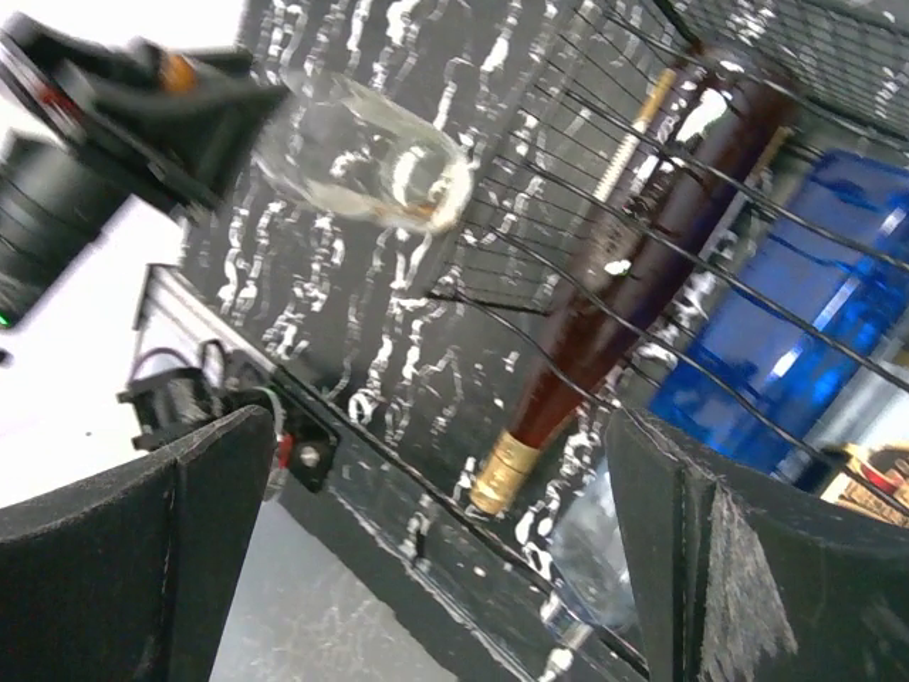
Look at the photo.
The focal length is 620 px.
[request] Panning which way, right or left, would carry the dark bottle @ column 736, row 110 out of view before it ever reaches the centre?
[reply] Left.
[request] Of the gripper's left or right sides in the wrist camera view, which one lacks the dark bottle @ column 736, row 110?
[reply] Left.
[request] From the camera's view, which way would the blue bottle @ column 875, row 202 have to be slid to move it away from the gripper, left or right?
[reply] Right.
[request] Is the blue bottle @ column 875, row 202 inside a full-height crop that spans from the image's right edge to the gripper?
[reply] Yes.
